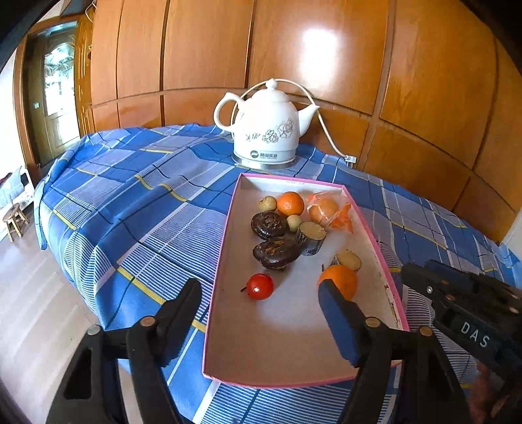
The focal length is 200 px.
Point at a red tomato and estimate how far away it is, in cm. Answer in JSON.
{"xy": [260, 284], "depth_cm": 18.0}
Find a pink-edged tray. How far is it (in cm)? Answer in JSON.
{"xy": [276, 340], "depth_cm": 16.0}
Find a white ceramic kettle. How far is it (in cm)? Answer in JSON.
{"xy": [267, 128], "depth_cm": 36.5}
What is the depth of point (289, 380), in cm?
13.2
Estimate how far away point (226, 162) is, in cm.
43.0
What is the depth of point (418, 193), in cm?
47.4
